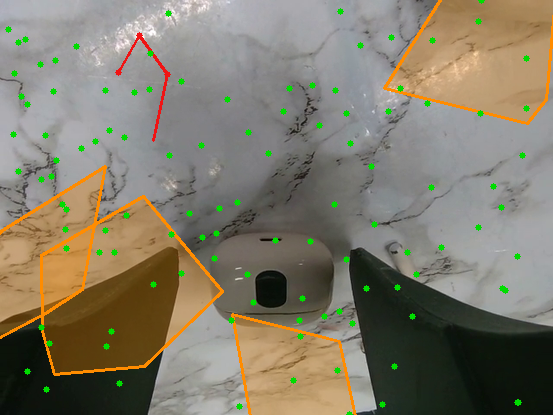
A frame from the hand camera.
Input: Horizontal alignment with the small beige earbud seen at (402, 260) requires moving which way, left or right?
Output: right
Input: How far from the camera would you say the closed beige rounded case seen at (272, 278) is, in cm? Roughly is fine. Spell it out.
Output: thirteen centimetres
